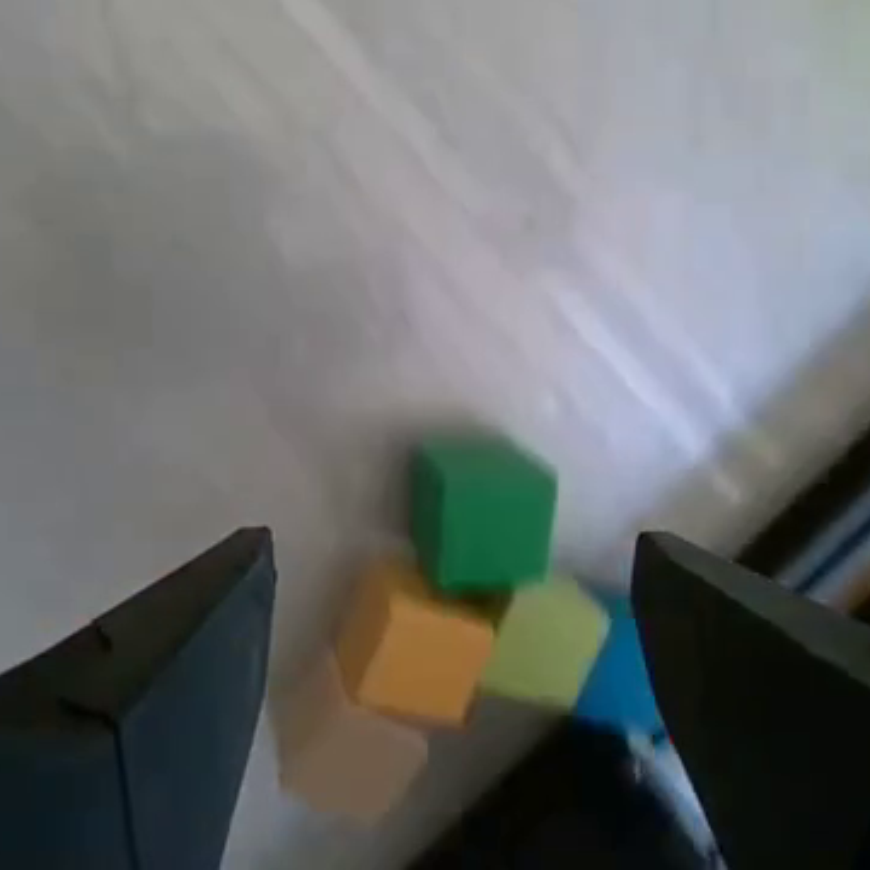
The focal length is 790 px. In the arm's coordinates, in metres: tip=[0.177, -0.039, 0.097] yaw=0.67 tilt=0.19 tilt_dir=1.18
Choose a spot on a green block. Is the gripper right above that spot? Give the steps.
Green block: at (484, 486)
Where the gripper would land: (355, 400)
Offset right in the image ≈ 0.028 m
Offset up in the image ≈ -0.016 m
Image right, in the arm's axes = (cos(yaw), sin(yaw)) = (cos(0.67), sin(0.67)) = (0.784, 0.621)
Image up, in the arm's axes = (-sin(yaw), cos(yaw)) = (-0.621, 0.784)
Move = offset right * image right + offset up * image up = 0.028 * (0.784, 0.621) + (-0.016) * (-0.621, 0.784) = (0.032, 0.005) m
New position = tip + move = (0.177, -0.039) + (0.032, 0.005) = (0.209, -0.034) m
Length of the move = sqrt(0.032^2 + 0.005^2) = 0.032 m
Lined up (within 0.02 m)? 0.032 >= 0.02, so no
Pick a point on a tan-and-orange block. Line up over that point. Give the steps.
Tan-and-orange block: at (414, 641)
Where the gripper would land: (355, 400)
Offset right in the image ≈ 0.011 m
Offset up in the image ≈ -0.055 m
Image right, in the arm's axes = (cos(yaw), sin(yaw)) = (cos(0.67), sin(0.67)) = (0.784, 0.621)
Image up, in the arm's axes = (-sin(yaw), cos(yaw)) = (-0.621, 0.784)
Move = offset right * image right + offset up * image up = 0.011 * (0.784, 0.621) + (-0.055) * (-0.621, 0.784) = (0.043, -0.036) m
New position = tip + move = (0.177, -0.039) + (0.043, -0.036) = (0.220, -0.075) m
Length of the move = sqrt(0.043^2 + (-0.036)^2) = 0.056 m
Lined up to begin with (within 0.02 m)? 0.056 >= 0.02, so no
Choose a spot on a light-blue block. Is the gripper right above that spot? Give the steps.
Light-blue block: at (617, 704)
Where the gripper would land: (355, 400)
Offset right in the image ≈ 0.073 m
Offset up in the image ≈ -0.087 m
Image right, in the arm's axes = (cos(yaw), sin(yaw)) = (cos(0.67), sin(0.67)) = (0.784, 0.621)
Image up, in the arm's axes = (-sin(yaw), cos(yaw)) = (-0.621, 0.784)
Move = offset right * image right + offset up * image up = 0.073 * (0.784, 0.621) + (-0.087) * (-0.621, 0.784) = (0.111, -0.023) m
New position = tip + move = (0.177, -0.039) + (0.111, -0.023) = (0.288, -0.062) m
Length of the move = sqrt(0.111^2 + (-0.023)^2) = 0.113 m
Lined up (within 0.02 m)? 0.113 >= 0.02, so no
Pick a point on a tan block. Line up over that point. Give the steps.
Tan block: at (349, 752)
Where the gripper would land: (355, 400)
Offset right in the image ≈ -0.006 m
Offset up in the image ≈ -0.087 m
Image right, in the arm's axes = (cos(yaw), sin(yaw)) = (cos(0.67), sin(0.67)) = (0.784, 0.621)
Image up, in the arm's axes = (-sin(yaw), cos(yaw)) = (-0.621, 0.784)
Move = offset right * image right + offset up * image up = -0.006 * (0.784, 0.621) + (-0.087) * (-0.621, 0.784) = (0.049, -0.072) m
New position = tip + move = (0.177, -0.039) + (0.049, -0.072) = (0.226, -0.111) m
Length of the move = sqrt(0.049^2 + (-0.072)^2) = 0.087 m
Lined up to begin with (within 0.02 m)? 0.087 >= 0.02, so no
